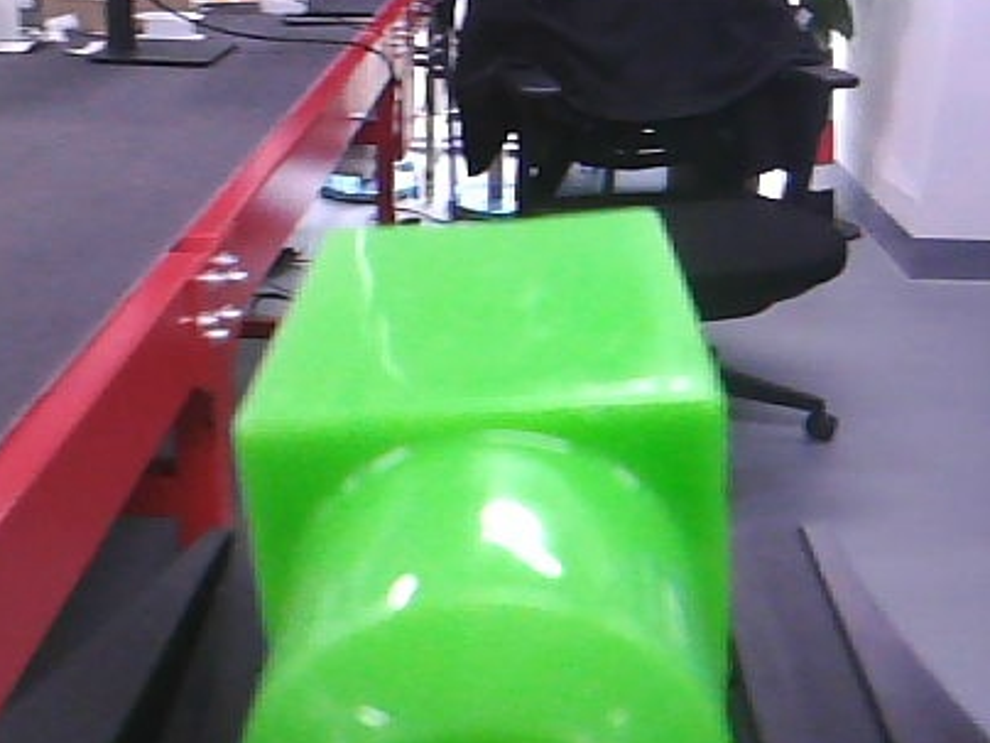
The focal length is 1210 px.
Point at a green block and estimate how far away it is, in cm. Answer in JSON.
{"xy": [483, 540], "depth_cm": 8.0}
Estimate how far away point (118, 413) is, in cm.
77.8
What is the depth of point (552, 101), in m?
1.940
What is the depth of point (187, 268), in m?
0.965
